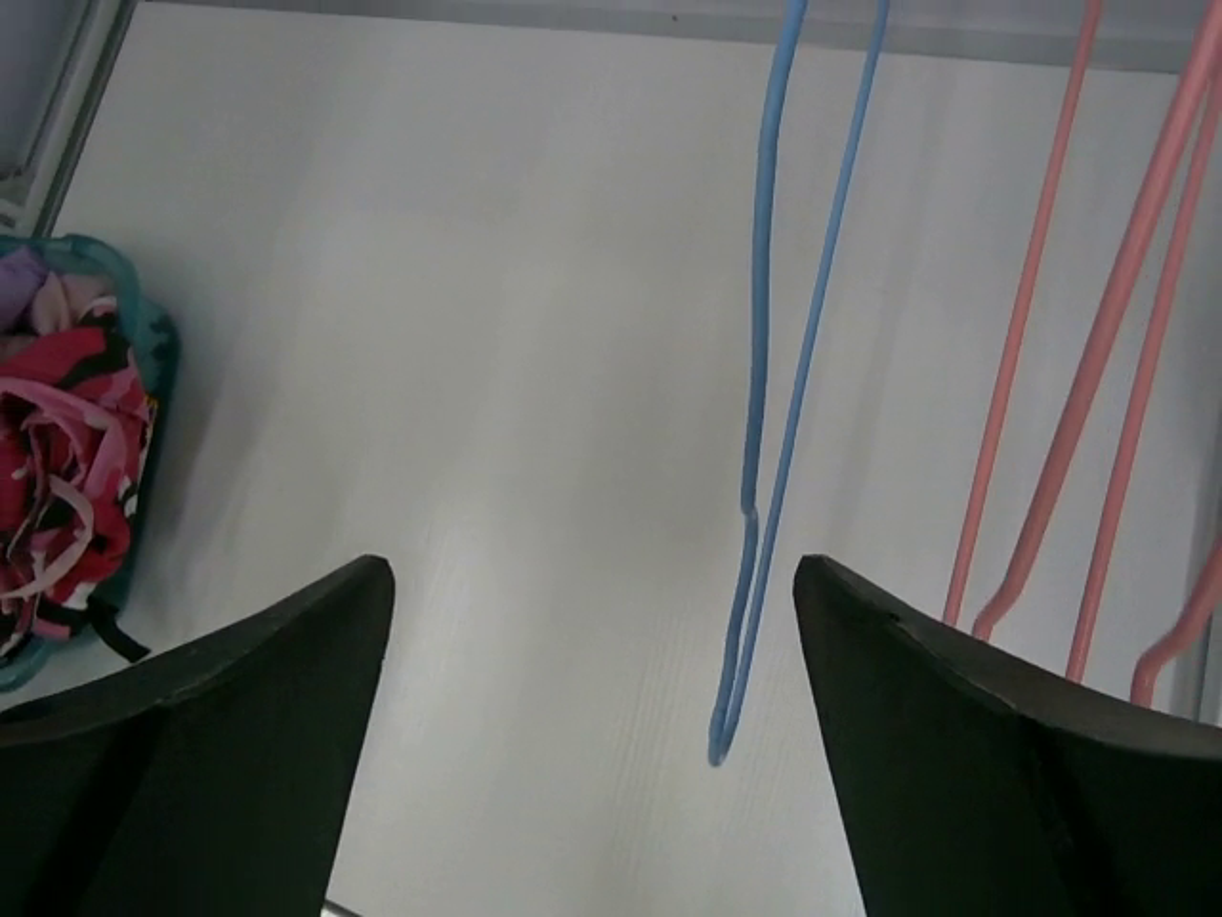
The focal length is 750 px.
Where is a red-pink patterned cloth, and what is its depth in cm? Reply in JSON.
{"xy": [73, 402], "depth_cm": 47.4}
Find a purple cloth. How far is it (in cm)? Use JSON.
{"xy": [23, 272], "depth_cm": 56.4}
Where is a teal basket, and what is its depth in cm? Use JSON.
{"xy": [146, 325], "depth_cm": 61.3}
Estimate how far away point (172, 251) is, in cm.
67.6
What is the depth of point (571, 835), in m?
0.49
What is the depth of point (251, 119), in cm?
68.0
